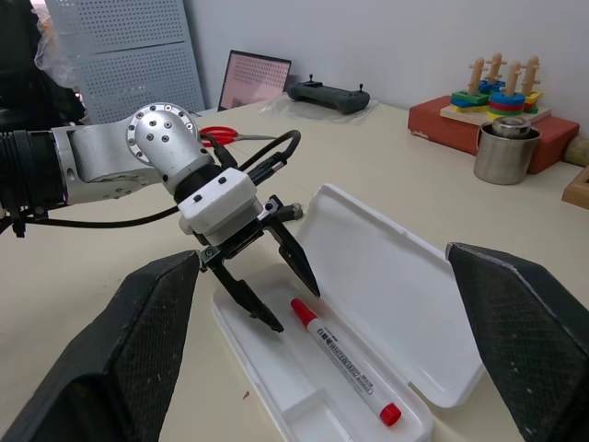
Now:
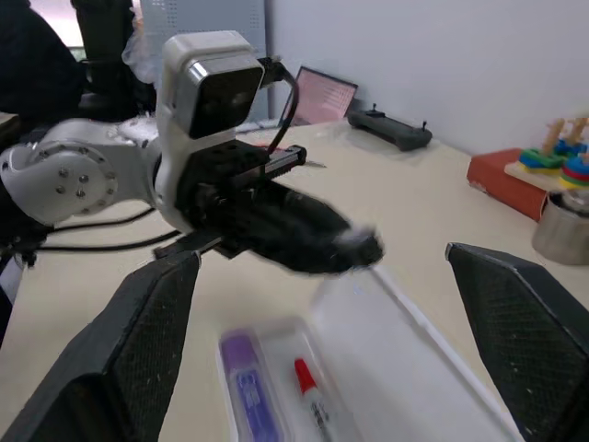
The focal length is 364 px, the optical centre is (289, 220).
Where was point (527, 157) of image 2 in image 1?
[458, 98]
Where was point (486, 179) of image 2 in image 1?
[425, 125]
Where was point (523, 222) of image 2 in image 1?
[463, 158]
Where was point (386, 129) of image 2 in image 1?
[325, 96]
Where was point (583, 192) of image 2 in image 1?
[510, 119]
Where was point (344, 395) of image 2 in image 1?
[344, 319]
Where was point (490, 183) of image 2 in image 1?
[429, 129]
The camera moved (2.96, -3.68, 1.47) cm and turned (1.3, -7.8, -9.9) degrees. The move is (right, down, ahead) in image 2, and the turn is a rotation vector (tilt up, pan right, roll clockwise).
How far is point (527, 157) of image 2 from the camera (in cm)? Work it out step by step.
In image 1: (458, 98)
Lens distortion: small
Without the rotation = (458, 98) rotated by (-1.3, 7.8, 9.9) degrees = (541, 135)
Disparity in y = 135 - 157 = -22 px
Pixels from centre = 135 - 220 = -85 px
Depth = (focal length * move down - pixels from centre * move ahead) / disparity = (364 * (-3.68) - (-85) * 1.47) / (-22) = (-1339.52 - (-124.95)) / (-22) = -1214.57 / (-22) = 55.2 cm
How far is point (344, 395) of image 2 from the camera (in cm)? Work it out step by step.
In image 1: (344, 319)
Lens distortion: small
Without the rotation = (344, 319) rotated by (-1.3, 7.8, 9.9) degrees = (377, 343)
Disparity in y = 343 - 395 = -52 px
Pixels from centre = 343 - 220 = 123 px
Depth = (focal length * move down - pixels from centre * move ahead) / disparity = (364 * (-3.68) - 123 * 1.47) / (-52) = (-1339.52 - 180.81) / (-52) = -1520.33 / (-52) = 29.2 cm
